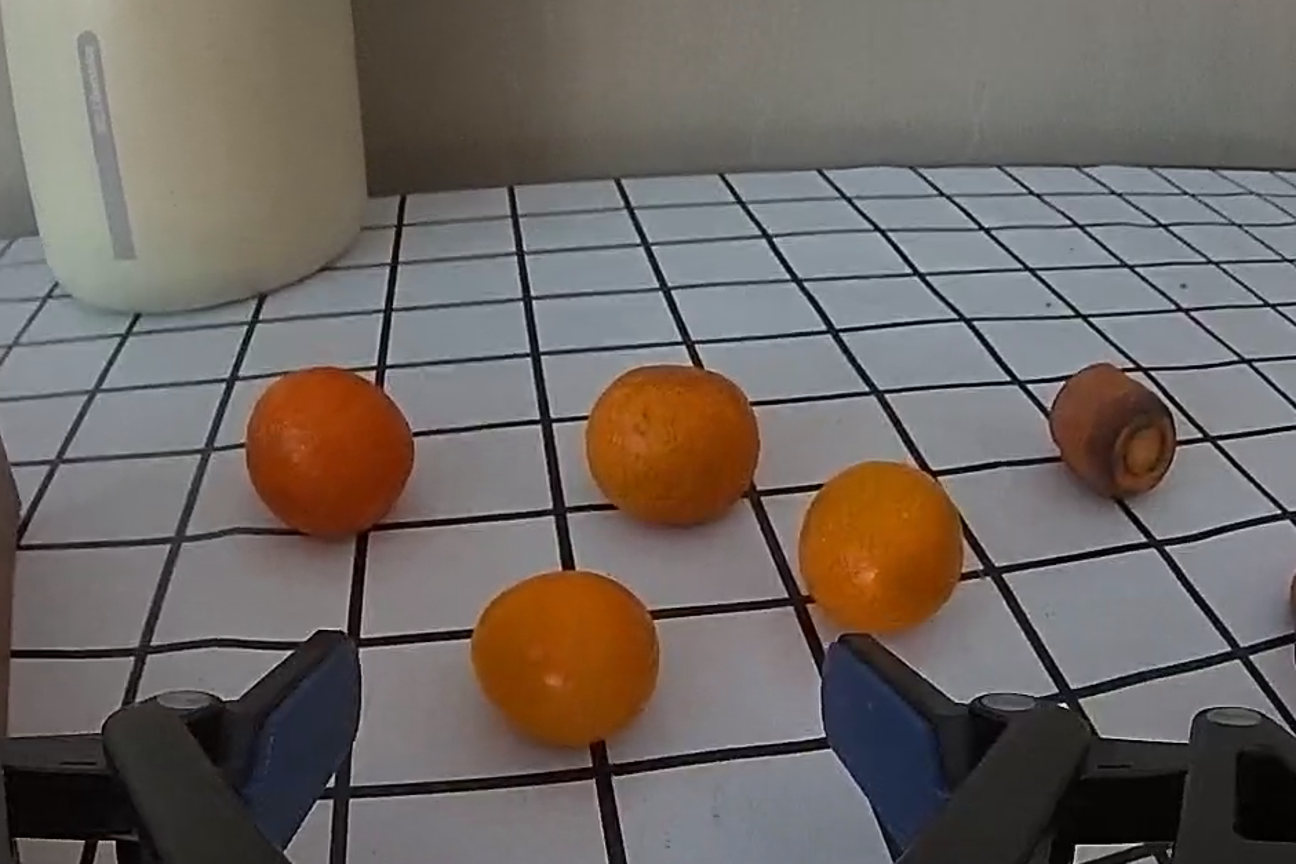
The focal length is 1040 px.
Please work out how wide the orange at [565, 655] is. Measure in metres.
roughly 0.032 meters
Estimate the camera's range to the orange at [565, 655]. Measure in metres.
roughly 0.175 meters
